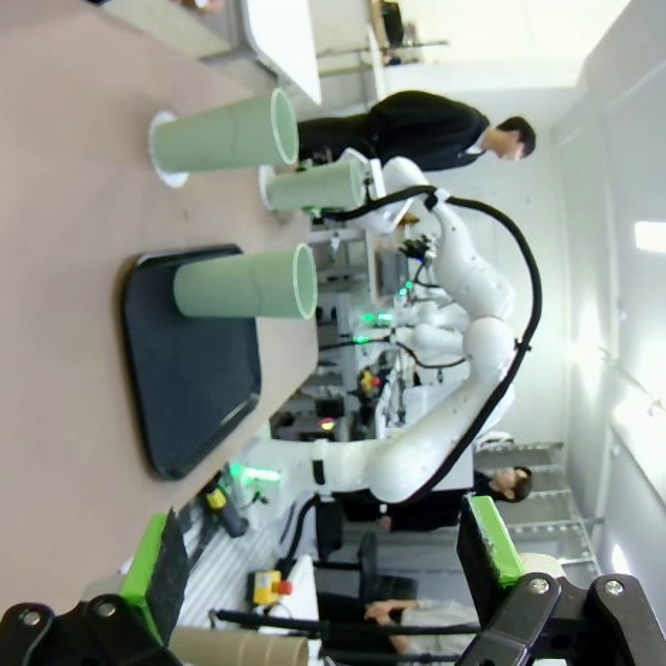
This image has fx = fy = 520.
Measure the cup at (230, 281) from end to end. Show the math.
Physical span: about 17.5 cm
Edges: (175, 281), (316, 281)
Apparent span = 316 - 175 = 141 px
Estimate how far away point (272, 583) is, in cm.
113.3
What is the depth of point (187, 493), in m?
0.631
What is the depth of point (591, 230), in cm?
413.2
